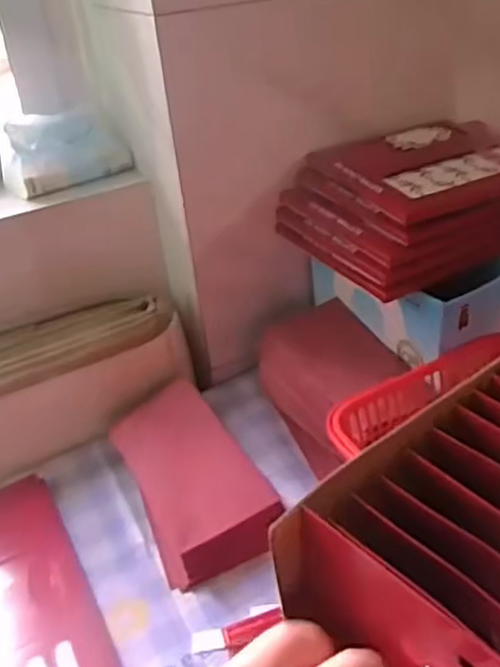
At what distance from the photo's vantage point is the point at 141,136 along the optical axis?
0.71 m

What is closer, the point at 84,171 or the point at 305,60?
the point at 305,60

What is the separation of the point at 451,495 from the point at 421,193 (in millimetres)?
337

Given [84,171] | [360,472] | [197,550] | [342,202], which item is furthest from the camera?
[84,171]

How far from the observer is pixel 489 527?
0.30 meters

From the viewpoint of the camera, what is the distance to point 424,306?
0.60 meters

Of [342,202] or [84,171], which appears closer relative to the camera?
[342,202]

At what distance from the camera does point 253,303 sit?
0.75m

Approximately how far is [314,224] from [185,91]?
0.19 metres

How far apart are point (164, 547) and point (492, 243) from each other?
0.40 metres

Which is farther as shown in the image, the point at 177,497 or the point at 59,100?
the point at 59,100

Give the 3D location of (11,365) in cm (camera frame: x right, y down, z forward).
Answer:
(-23.1, 2.6, 66.4)

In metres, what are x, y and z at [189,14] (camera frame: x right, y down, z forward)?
(-0.056, -0.297, 0.570)

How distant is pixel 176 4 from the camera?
22.02 inches

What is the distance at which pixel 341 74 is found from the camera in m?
0.67

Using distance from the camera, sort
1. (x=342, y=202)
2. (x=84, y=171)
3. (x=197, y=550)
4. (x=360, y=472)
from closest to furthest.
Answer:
(x=360, y=472)
(x=197, y=550)
(x=342, y=202)
(x=84, y=171)

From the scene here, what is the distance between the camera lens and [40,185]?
0.71 m

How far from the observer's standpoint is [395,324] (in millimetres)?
645

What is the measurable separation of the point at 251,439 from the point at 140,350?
0.15 m

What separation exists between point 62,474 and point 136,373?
0.383ft

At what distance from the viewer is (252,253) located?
71.9 cm

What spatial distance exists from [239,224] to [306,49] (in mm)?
198

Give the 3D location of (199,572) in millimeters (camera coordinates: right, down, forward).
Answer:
(-39, 186, 568)
